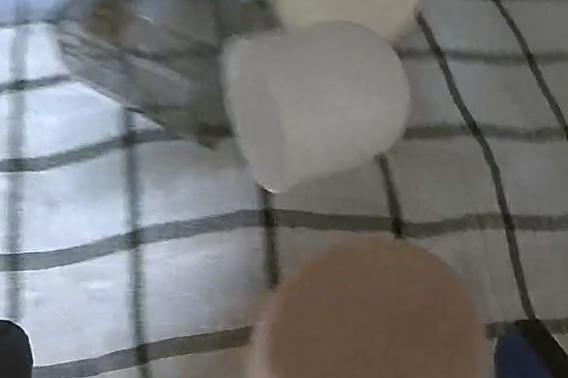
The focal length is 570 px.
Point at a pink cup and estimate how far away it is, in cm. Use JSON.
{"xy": [369, 351], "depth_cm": 13.3}
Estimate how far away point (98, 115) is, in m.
0.29
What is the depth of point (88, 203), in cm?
26.4
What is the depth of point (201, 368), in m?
0.23
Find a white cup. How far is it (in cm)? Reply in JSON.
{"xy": [317, 100], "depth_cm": 22.1}
